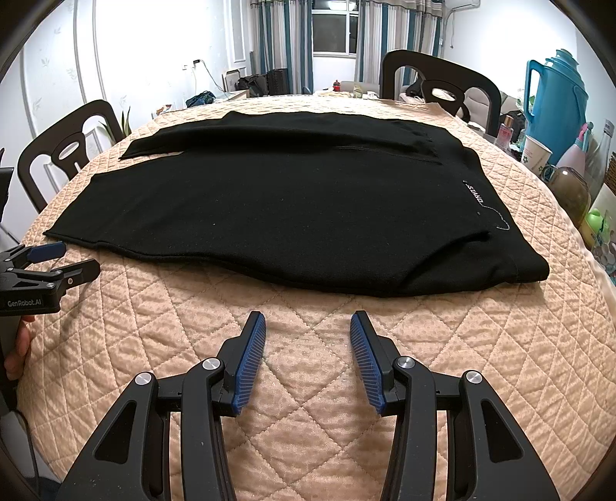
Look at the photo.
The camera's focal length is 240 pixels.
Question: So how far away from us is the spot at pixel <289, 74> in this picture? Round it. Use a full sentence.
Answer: In this image, the depth of the spot at pixel <289, 74> is roughly 302 cm.

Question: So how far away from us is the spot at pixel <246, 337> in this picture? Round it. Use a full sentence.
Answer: In this image, the depth of the spot at pixel <246, 337> is roughly 9 cm.

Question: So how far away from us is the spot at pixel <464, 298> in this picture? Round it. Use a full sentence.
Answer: In this image, the depth of the spot at pixel <464, 298> is roughly 13 cm.

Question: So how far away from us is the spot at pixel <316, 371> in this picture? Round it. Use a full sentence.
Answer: In this image, the depth of the spot at pixel <316, 371> is roughly 10 cm.

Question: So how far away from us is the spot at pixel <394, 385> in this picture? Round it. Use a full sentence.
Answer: In this image, the depth of the spot at pixel <394, 385> is roughly 7 cm.

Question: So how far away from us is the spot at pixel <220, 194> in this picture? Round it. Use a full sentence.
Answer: In this image, the depth of the spot at pixel <220, 194> is roughly 19 cm.

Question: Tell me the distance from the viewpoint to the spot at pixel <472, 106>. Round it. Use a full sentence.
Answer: In camera coordinates, the spot at pixel <472, 106> has a depth of 171 cm.

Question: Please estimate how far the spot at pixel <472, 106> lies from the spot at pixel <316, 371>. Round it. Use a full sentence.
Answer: The spot at pixel <472, 106> and the spot at pixel <316, 371> sit about 300 cm from each other.

